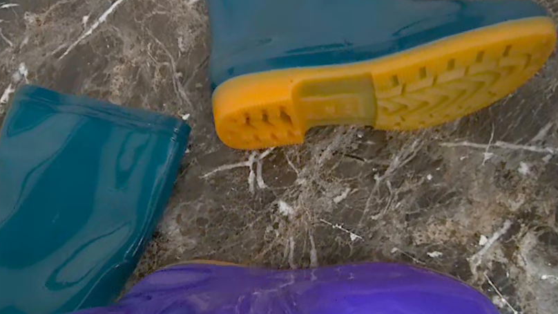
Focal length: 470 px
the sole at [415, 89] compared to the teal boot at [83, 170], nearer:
The sole
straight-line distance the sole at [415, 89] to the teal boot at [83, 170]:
26.3 cm
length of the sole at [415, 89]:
23.6 cm
